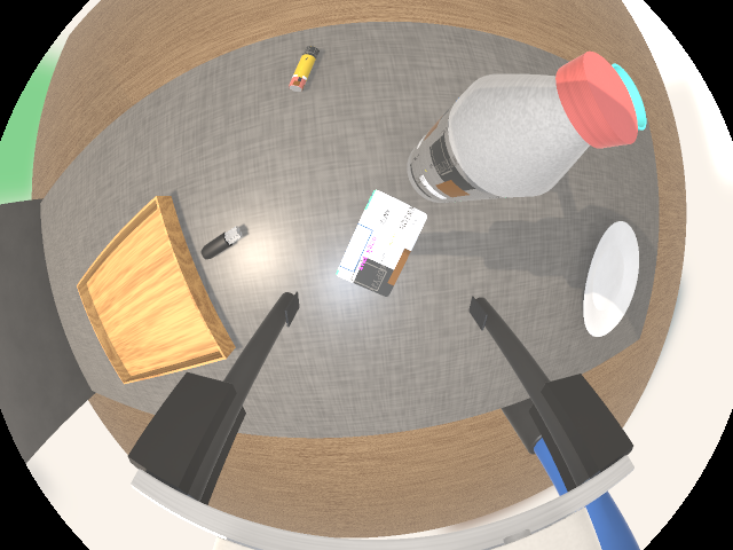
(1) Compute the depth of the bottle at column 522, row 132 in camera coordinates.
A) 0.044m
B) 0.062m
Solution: B
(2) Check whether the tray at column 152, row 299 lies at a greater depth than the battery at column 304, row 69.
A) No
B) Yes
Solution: B
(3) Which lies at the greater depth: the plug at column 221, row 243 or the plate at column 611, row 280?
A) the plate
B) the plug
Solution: A
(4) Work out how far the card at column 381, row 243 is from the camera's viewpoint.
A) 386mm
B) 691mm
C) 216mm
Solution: C
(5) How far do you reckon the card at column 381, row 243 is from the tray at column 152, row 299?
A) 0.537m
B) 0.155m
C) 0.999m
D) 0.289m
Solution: D
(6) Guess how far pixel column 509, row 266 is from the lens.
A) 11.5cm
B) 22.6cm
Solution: B
